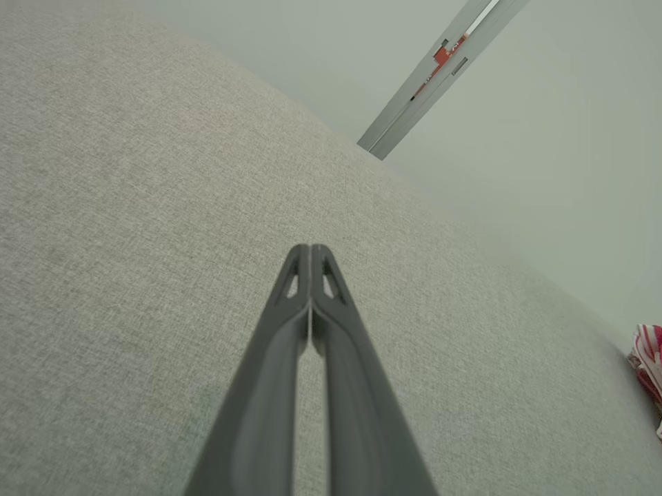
> What's the camera's distance to point (399,220) in millimeters? Use a full sentence.
As far as I can tell, point (399,220) is 341 millimetres from the camera.
> Point (418,221) and point (652,387): which one is nearer to the camera? Use a full sentence.
Out of point (418,221) and point (652,387), closest to the camera is point (418,221).
> Who's farther from the camera here, point (59,288) or point (230,17)? Use a full sentence.
Comparing point (59,288) with point (230,17), the object at greater depth is point (230,17).
> What's farther from the viewpoint: point (496,388) or point (482,251)? Use a full sentence.
Of point (496,388) and point (482,251), the one sitting further away is point (482,251).
